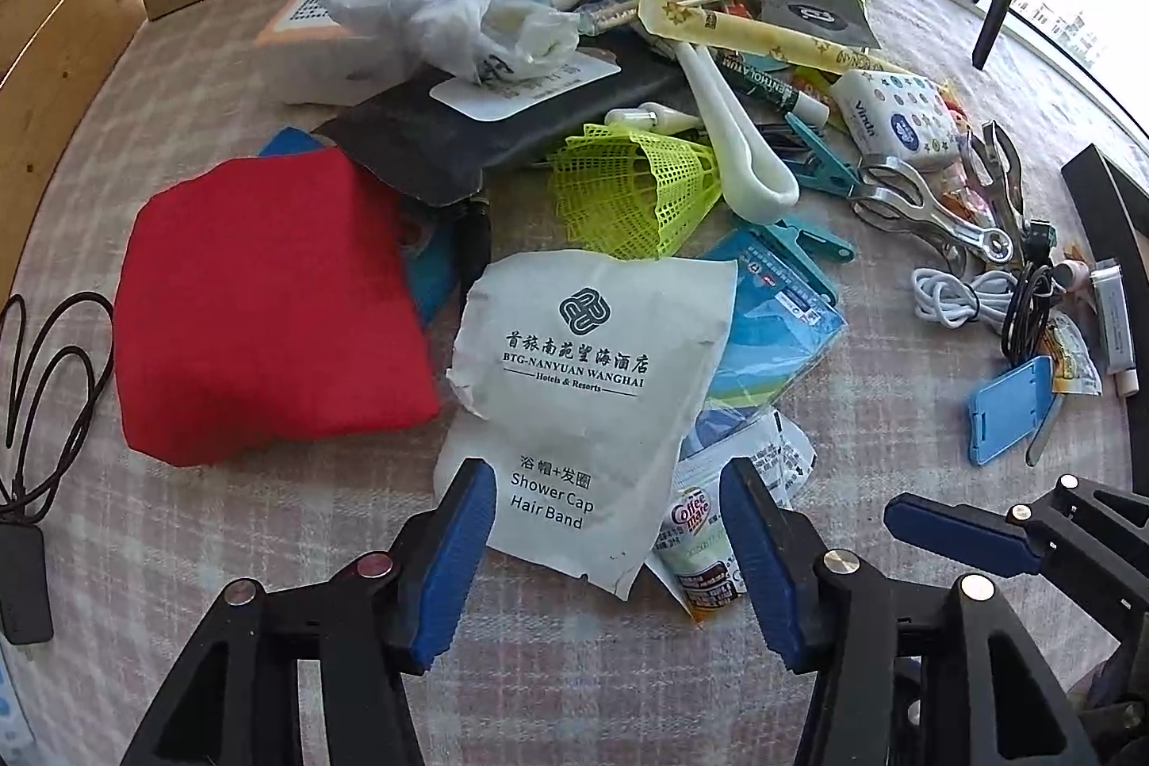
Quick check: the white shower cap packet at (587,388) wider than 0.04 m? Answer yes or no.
Yes.

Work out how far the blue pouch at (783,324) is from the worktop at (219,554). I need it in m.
0.213 m.

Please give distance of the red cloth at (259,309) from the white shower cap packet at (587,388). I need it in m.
0.091 m.

